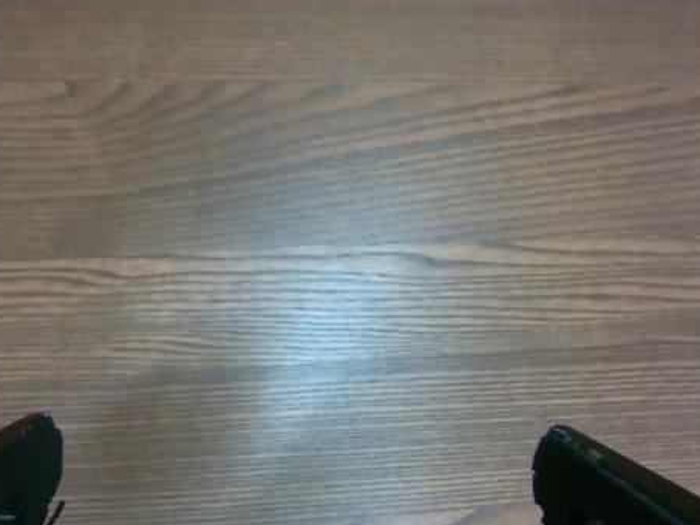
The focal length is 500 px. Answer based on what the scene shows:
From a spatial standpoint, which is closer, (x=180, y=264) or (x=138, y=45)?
(x=180, y=264)

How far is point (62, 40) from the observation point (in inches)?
12.76

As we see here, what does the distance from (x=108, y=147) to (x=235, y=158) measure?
0.082 meters

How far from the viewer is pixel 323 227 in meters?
0.327

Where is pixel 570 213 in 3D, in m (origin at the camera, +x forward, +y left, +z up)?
(0.365, -0.153, 0.034)

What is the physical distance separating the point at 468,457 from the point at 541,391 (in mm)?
64

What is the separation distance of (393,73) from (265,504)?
11.72 inches

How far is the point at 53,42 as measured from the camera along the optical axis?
0.322 m

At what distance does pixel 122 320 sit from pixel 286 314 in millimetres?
99

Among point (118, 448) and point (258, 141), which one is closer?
point (118, 448)

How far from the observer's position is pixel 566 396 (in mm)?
331

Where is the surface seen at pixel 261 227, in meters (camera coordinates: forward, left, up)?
(0.319, 0.057, 0.022)

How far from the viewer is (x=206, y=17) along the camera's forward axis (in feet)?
1.145

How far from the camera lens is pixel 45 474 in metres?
0.086

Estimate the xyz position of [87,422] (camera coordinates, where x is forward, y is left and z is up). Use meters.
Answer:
(0.271, 0.150, -0.091)

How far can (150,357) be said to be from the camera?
0.286 metres

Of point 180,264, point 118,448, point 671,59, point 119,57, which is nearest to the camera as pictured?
point 118,448

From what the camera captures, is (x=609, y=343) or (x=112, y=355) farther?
(x=609, y=343)

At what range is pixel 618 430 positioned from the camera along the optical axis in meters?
0.333

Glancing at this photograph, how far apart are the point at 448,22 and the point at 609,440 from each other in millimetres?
312

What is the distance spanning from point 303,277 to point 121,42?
20.7 cm

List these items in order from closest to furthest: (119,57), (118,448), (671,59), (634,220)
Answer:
(118,448)
(119,57)
(634,220)
(671,59)

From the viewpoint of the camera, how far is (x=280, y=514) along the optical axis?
28.0cm
